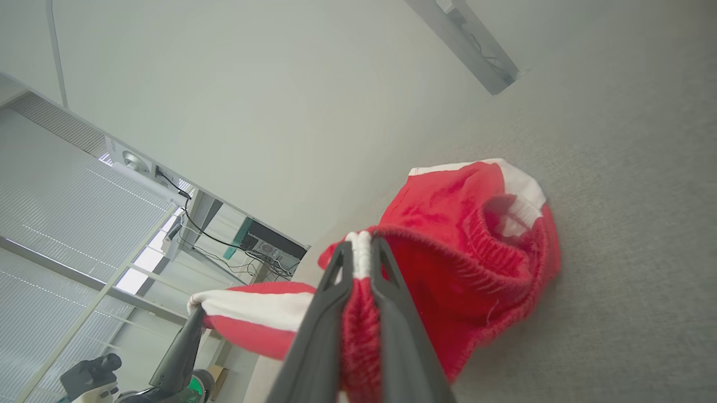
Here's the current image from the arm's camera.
[request] Order pixel (63, 176) and pixel (634, 61) by distance to the camera: which is closest?
[reply] Pixel (634, 61) is nearer the lens.
[request] What depth does the camera see pixel (304, 154) at?
[reply] Close to 746 mm.
[request] the depth at pixel (432, 75)?
[reply] Close to 534 mm.
[request] What is the range offset of pixel (486, 146) behind pixel (658, 303)?
[reply] It's 204 mm deeper.
[request] From this vantage point, how far off is pixel (623, 264)?
[reply] Estimated at 144 mm.
[request] I'd like to know the distance between pixel (432, 75) and pixel (304, 154).
[reply] About 379 mm, straight-line.
